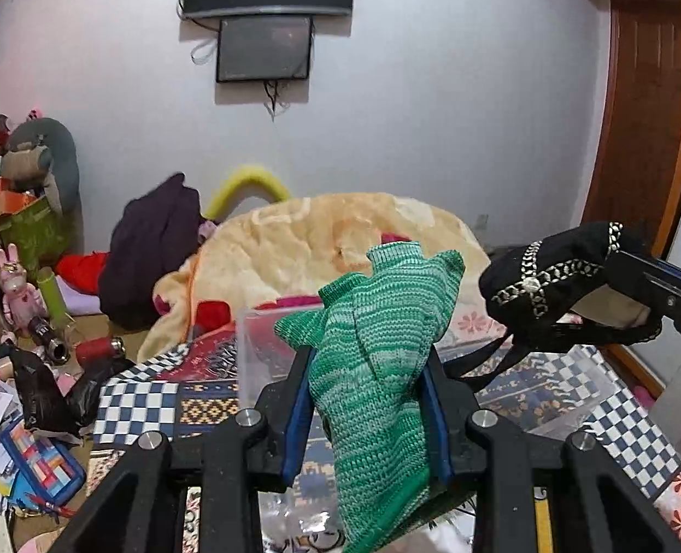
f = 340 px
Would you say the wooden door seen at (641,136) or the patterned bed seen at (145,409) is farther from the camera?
wooden door
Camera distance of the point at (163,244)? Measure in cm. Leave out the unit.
71.8
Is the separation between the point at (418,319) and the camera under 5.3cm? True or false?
false
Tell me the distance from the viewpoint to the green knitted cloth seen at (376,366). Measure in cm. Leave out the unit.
9.4
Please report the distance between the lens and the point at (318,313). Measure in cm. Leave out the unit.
13.0
